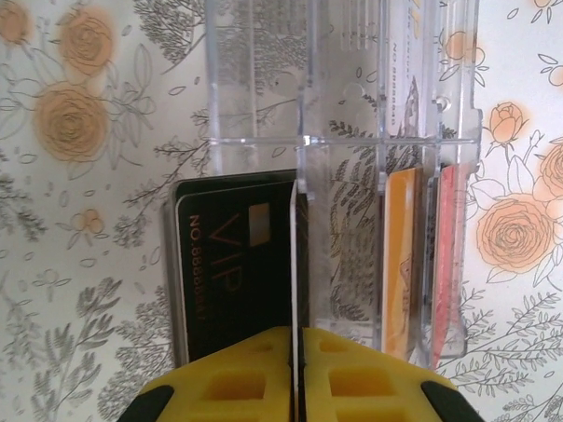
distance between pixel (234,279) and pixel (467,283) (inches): 5.9
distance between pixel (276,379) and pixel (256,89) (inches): 5.8
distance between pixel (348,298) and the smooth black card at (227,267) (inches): 4.6
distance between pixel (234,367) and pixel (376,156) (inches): 5.2
